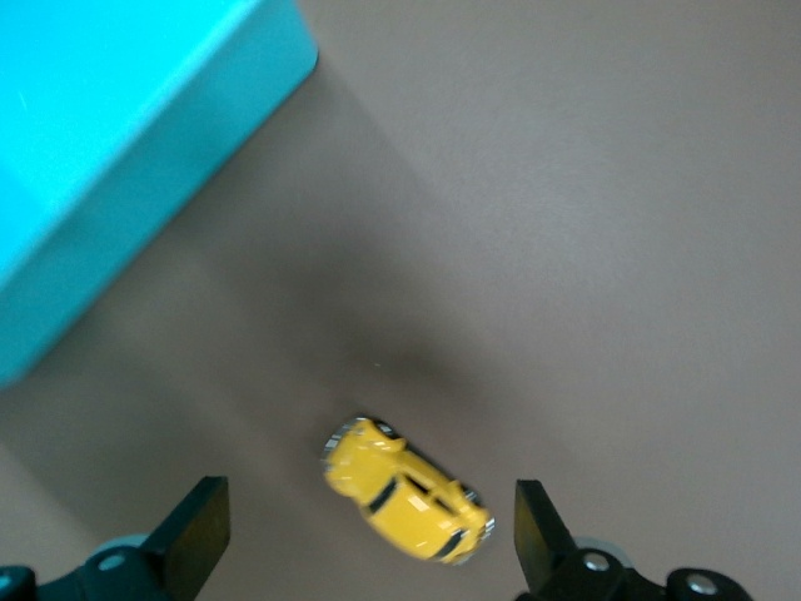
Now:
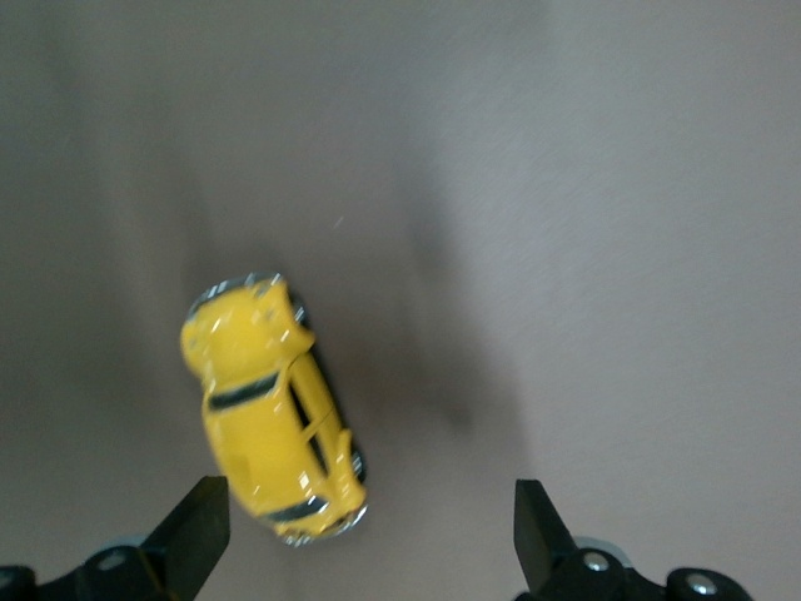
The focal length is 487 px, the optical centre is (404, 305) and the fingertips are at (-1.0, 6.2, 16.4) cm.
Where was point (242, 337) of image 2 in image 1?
[364, 460]
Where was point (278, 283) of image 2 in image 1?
[365, 420]
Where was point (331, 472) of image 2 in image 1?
[456, 511]
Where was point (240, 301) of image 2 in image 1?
[351, 441]
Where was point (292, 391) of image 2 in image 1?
[409, 477]
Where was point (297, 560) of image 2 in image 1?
[469, 572]
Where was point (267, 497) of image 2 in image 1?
[429, 544]
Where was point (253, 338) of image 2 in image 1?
[370, 458]
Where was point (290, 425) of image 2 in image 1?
[418, 498]
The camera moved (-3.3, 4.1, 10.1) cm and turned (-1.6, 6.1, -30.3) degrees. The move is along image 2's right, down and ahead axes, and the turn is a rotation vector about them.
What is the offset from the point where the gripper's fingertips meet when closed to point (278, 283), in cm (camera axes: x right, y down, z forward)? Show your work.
Match in image 1: (365, 420)
Lens distortion: small
Corrected for the turn = (365, 420) rotated by (1.6, -6.1, 30.3) degrees = (265, 359)
Disparity in y = 359 − 283 = 76 px
Pixels from centre = 359 − 305 = 54 px
Depth = (focal length × move down − pixels from centre × move ahead) ÷ disparity = (487 × 4.1 − 54 × 10.1) ÷ 76 = (1996.7 − 545.4) ÷ 76 = 1451.3 ÷ 76 = 19.1 cm
Right of the camera = (x − centre x) × depth ÷ focal length = (278 − 404) × 19.1 ÷ 487 = -4.9 cm
Down from the camera = (y − centre y) × depth ÷ focal length = (283 − 305) × 19.1 ÷ 487 = -0.9 cm
Offset = (right, down, depth) − fingertips = (-4.9, -0.9, 19.1) − (-1.0, 6.2, 16.4) = (-3.9, -7.1, 2.7) cm
Between the fingers? no
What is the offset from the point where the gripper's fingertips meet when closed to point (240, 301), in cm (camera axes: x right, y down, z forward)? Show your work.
Match in image 1: (351, 441)
Lens distortion: small
Corrected for the turn = (351, 441) rotated by (1.6, -6.1, 30.3) degrees = (241, 371)
Disparity in y = 371 − 301 = 70 px
Pixels from centre = 371 − 305 = 66 px
Depth = (focal length × move down − pixels from centre × move ahead) ÷ disparity = (487 × 4.1 − 66 × 10.1) ÷ 70 = (1996.7 − 666.6) ÷ 70 = 1330.1 ÷ 70 = 19.0 cm
Right of the camera = (x − centre x) × depth ÷ focal length = (240 − 404) × 19.0 ÷ 487 = -6.4 cm
Down from the camera = (y − centre y) × depth ÷ focal length = (301 − 305) × 19.0 ÷ 487 = -0.2 cm
Offset = (right, down, depth) − fingertips = (-6.4, -0.2, 19.0) − (-1.0, 6.2, 16.4) = (-5.4, -6.4, 2.6) cm
Between the fingers? no
